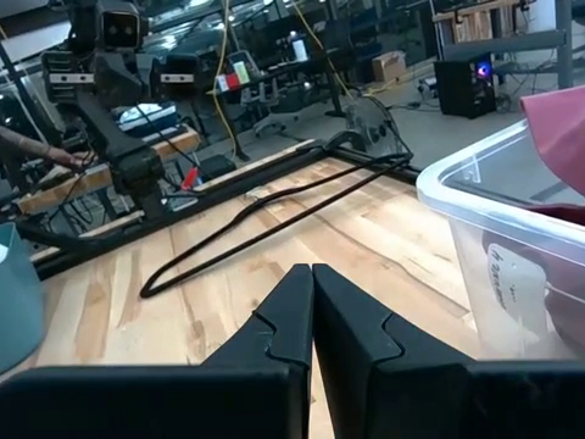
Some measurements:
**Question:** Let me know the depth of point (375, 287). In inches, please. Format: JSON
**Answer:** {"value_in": 15.6}

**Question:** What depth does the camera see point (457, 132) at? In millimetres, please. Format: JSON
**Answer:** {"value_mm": 3116}

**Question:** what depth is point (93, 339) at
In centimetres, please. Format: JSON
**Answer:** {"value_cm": 46.3}

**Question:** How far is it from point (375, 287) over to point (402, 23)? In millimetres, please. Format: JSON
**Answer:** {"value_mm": 5128}

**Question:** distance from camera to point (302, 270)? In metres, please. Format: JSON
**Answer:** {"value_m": 0.102}

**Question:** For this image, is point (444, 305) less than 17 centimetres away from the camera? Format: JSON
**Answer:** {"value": false}

